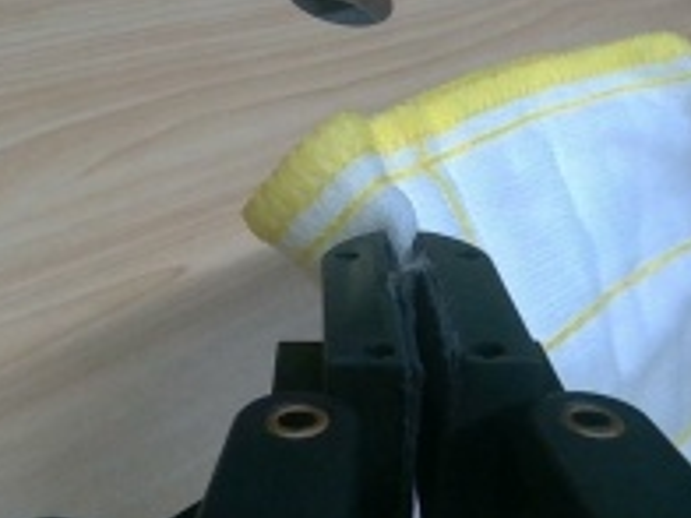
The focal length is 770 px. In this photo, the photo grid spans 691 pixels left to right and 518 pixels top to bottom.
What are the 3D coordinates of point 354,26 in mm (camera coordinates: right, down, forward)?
(4, -106, 351)

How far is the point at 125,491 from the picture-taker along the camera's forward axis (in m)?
0.178

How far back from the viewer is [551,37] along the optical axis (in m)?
0.360

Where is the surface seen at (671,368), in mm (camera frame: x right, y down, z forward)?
(64, 22, 152)

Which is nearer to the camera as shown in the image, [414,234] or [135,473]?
[414,234]

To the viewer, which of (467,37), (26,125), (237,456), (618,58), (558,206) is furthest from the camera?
(467,37)

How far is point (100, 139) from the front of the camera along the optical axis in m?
0.251

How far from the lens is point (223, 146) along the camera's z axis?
0.860ft

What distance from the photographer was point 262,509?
6.1cm

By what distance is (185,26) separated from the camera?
0.987 ft

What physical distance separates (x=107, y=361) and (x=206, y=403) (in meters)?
0.028

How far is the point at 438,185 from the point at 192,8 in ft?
0.727

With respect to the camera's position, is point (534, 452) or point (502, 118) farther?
point (502, 118)

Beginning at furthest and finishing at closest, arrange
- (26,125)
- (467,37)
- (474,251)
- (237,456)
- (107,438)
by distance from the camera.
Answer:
1. (467,37)
2. (26,125)
3. (107,438)
4. (474,251)
5. (237,456)

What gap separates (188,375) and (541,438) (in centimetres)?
14.6

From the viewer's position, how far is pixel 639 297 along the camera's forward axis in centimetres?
14.3

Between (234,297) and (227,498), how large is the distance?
16.2 cm

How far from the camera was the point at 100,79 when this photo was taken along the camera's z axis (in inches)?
10.60

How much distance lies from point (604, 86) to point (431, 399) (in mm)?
101

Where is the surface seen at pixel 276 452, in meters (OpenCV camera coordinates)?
(-0.006, 0.017, 0.068)

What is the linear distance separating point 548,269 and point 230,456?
0.257 ft

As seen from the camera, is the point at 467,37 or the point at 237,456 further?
the point at 467,37

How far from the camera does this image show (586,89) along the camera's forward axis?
15.7cm
